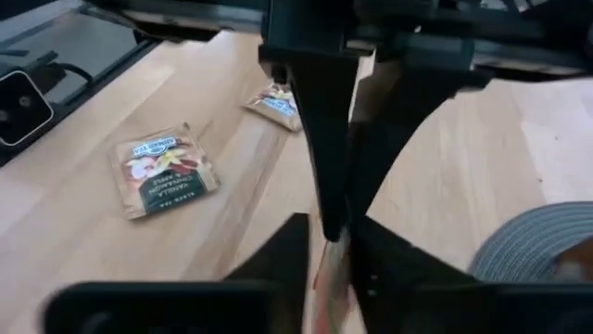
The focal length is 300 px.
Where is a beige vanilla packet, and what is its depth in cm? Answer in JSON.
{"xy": [165, 175], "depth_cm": 22.3}
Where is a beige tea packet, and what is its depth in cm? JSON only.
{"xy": [272, 103], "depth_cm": 29.2}
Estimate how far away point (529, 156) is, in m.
0.30
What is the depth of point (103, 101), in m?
0.27
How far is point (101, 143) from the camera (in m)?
0.24
